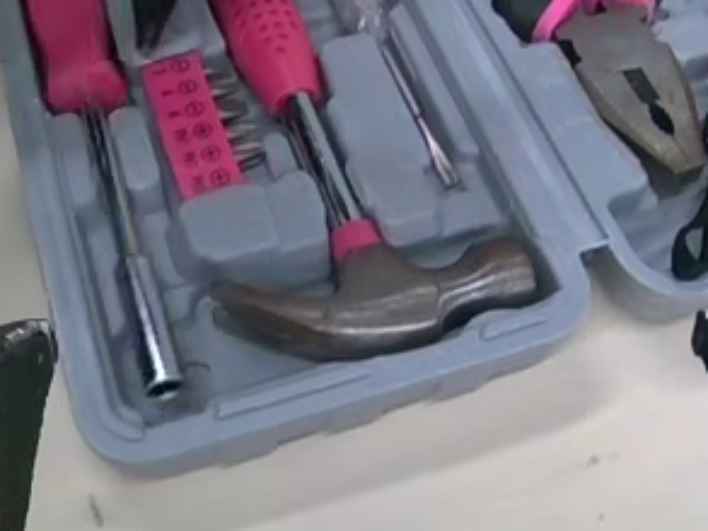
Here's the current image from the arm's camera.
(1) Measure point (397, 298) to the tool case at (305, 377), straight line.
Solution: Roughly 29 mm.
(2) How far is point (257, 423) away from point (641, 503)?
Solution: Roughly 89 mm.
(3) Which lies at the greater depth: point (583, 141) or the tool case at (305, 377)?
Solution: Point (583, 141).
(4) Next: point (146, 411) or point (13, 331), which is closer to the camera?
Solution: Point (13, 331).
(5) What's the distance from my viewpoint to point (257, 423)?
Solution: Roughly 207 mm.
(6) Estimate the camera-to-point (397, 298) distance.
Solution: Roughly 223 mm.
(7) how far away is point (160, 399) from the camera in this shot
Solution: Roughly 216 mm.
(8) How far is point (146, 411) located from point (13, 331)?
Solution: Roughly 126 mm.
